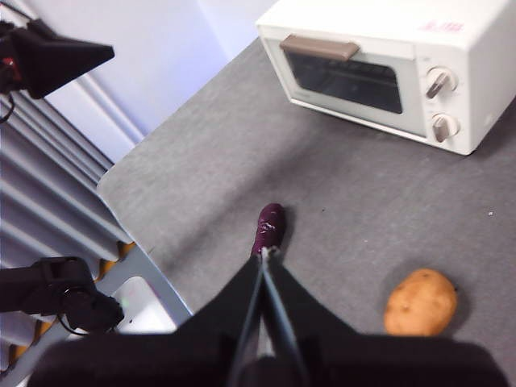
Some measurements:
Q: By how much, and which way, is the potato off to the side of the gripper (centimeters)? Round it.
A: right: 17
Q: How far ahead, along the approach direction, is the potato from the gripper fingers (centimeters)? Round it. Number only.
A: 20
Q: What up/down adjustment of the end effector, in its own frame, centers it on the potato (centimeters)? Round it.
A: down: 18
